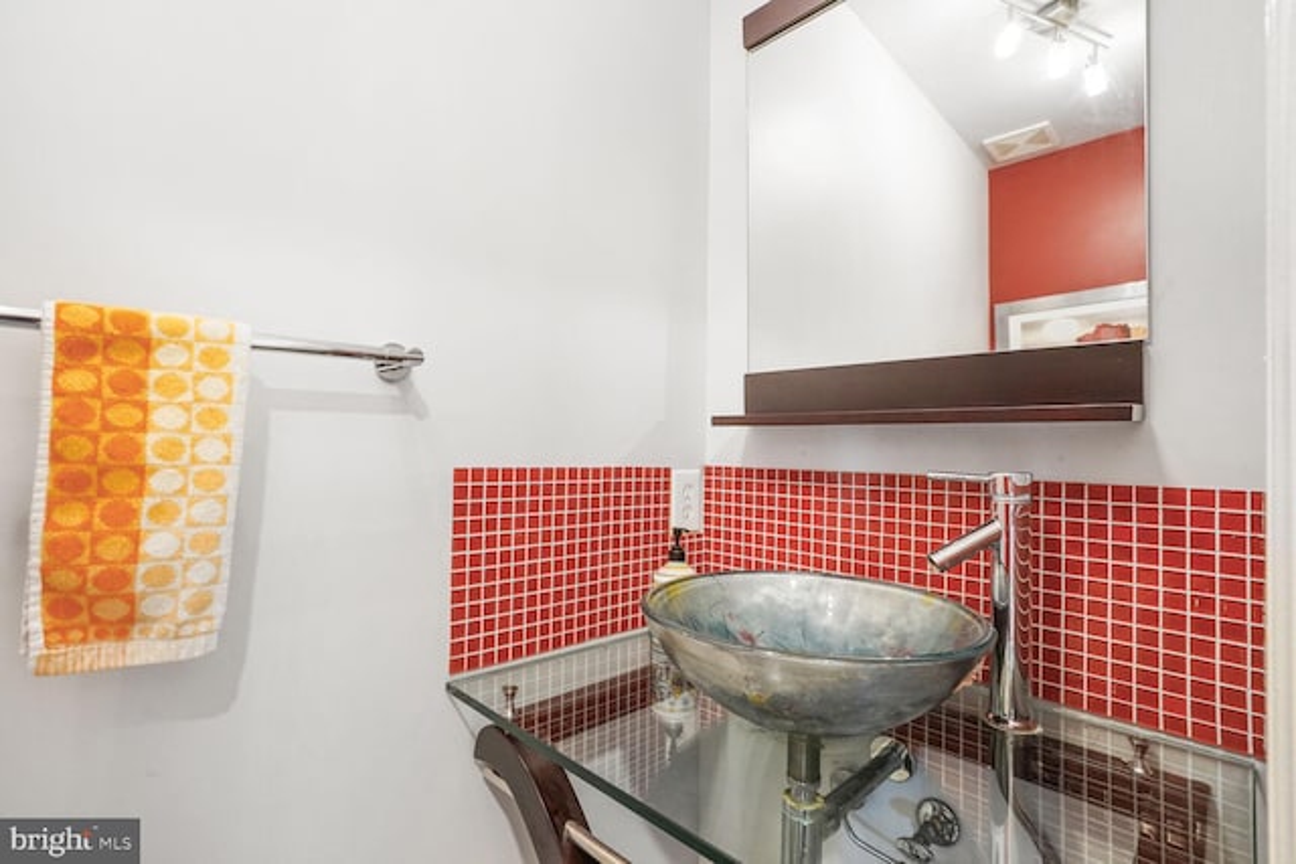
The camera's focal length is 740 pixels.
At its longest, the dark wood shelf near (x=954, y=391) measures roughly 59.3cm.
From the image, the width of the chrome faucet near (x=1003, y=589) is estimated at 12.1cm.
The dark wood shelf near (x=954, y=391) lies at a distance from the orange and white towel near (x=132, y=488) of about 101.3cm.
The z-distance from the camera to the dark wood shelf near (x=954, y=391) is 103.9cm.
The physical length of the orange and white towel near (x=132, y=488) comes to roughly 37.2cm.
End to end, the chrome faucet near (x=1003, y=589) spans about 31.7cm.
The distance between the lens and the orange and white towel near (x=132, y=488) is 77.8cm.
